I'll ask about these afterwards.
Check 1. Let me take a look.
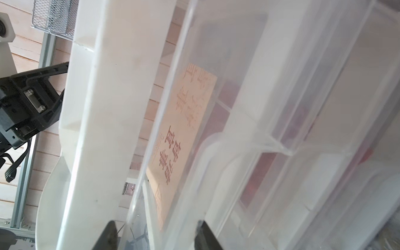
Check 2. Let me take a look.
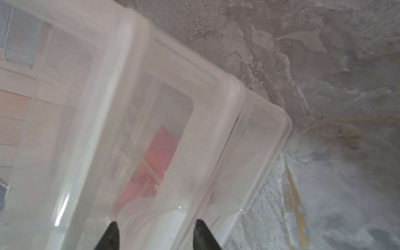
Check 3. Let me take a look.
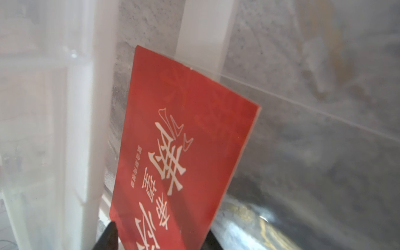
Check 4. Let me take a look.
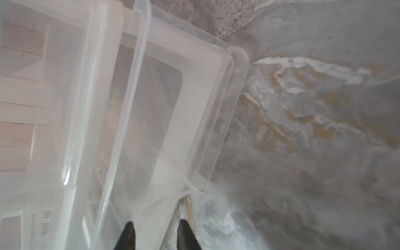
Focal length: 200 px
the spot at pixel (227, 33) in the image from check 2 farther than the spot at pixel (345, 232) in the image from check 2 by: 76 mm
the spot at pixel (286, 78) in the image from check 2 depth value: 172 mm
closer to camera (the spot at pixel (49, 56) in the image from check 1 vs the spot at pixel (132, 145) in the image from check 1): The spot at pixel (132, 145) in the image from check 1
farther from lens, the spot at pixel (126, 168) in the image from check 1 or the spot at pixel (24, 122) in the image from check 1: The spot at pixel (24, 122) in the image from check 1
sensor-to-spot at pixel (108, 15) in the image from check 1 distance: 61 mm
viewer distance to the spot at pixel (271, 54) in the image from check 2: 182 mm
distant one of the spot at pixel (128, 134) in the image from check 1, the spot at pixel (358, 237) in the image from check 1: The spot at pixel (358, 237) in the image from check 1
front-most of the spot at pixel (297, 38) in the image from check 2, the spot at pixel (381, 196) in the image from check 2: The spot at pixel (381, 196) in the image from check 2
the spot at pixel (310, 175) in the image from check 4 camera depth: 91 mm
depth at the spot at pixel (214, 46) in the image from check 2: 222 mm
